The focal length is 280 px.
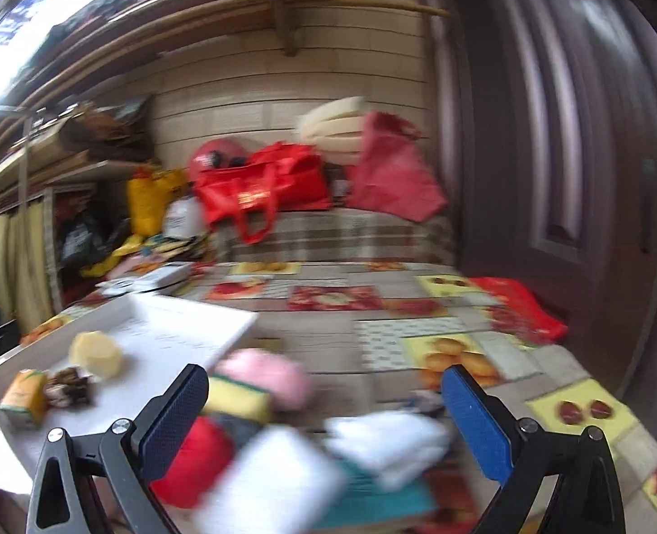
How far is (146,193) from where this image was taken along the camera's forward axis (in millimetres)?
834

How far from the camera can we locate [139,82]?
0.944 meters

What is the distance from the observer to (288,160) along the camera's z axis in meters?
0.775

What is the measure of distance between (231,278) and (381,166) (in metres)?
0.512

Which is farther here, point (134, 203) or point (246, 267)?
point (134, 203)

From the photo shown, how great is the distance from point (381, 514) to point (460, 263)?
80.8 centimetres

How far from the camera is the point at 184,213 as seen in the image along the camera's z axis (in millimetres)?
892

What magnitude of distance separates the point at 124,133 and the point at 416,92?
1.251 m

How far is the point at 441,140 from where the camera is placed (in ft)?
2.778

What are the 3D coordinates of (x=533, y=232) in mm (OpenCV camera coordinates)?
(599, -110, 649)

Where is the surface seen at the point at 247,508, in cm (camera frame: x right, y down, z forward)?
(-4.1, 12.2, 9.8)

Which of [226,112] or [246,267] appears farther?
[226,112]

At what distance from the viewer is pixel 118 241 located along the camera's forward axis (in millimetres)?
855

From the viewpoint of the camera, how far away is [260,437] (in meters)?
0.151

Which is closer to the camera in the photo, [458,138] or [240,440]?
[240,440]

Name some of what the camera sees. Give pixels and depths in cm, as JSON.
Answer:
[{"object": "red ball", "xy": [188, 467], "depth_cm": 11.1}, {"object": "pink plush", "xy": [265, 379], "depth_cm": 20.0}, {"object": "fruit-print cloth", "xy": [441, 358], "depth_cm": 30.2}, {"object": "tray", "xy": [183, 336], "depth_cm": 33.3}, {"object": "white cloth", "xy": [387, 440], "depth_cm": 12.3}, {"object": "yellow-green sponge", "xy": [237, 397], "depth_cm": 18.3}]

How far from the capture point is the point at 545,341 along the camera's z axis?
0.995ft

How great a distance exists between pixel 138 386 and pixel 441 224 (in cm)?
78.7
